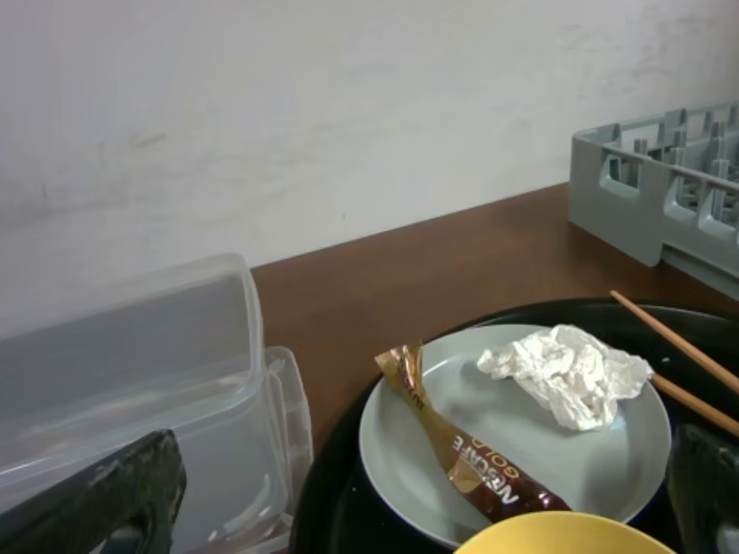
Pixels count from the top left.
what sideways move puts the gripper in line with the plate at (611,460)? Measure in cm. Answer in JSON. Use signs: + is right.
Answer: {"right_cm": 10.9}
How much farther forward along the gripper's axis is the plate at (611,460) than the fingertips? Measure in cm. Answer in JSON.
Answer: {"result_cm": 14.7}
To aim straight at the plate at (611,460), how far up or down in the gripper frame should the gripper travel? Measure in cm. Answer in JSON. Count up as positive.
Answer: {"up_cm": -15.5}
